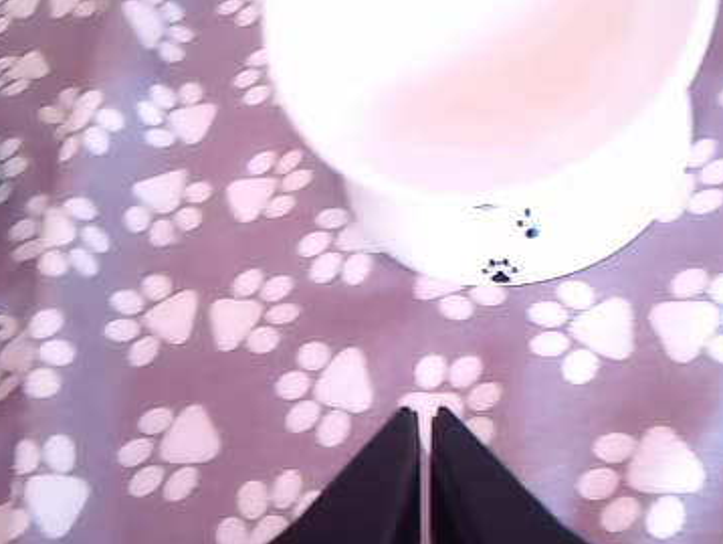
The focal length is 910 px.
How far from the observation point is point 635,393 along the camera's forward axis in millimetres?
261

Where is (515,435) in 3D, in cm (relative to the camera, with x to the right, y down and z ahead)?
(4.5, 4.8, 26.5)

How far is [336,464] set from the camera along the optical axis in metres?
0.277

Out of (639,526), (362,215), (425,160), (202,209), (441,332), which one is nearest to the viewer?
(639,526)

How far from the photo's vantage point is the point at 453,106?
0.282 metres

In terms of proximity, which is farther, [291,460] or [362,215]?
[362,215]

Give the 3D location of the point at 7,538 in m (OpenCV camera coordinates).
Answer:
(-0.102, 0.077, 0.275)

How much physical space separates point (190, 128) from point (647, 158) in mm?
178

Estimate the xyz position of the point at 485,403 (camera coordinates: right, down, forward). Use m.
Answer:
(0.037, 0.039, 0.272)

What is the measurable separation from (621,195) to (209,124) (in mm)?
166

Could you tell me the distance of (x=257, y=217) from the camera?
332mm

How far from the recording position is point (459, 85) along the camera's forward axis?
28.6 cm

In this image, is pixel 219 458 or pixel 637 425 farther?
pixel 219 458

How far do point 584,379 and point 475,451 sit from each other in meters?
0.162

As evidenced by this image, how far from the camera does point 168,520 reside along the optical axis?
11.16 inches

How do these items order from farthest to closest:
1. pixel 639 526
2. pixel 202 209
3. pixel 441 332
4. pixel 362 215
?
pixel 202 209, pixel 362 215, pixel 441 332, pixel 639 526

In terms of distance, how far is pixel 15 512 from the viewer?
0.277m

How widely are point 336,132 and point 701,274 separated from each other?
0.118 meters

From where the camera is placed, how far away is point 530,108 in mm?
270

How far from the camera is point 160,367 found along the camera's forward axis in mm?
311

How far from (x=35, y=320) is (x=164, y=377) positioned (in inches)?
1.78

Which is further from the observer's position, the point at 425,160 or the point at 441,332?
the point at 441,332

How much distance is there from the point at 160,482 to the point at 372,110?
133 millimetres
